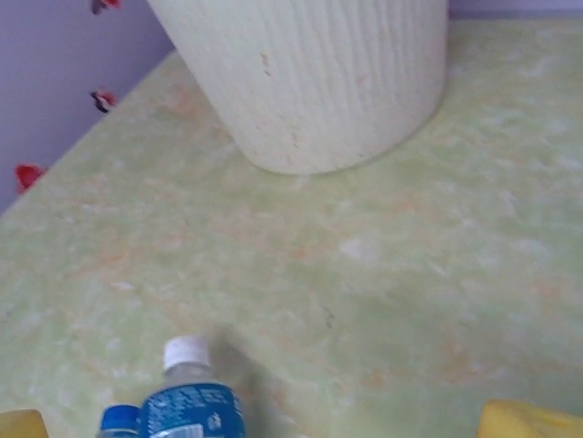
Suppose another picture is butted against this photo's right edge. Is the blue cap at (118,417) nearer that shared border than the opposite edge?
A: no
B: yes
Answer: A
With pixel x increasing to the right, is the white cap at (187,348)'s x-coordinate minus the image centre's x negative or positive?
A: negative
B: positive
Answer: A
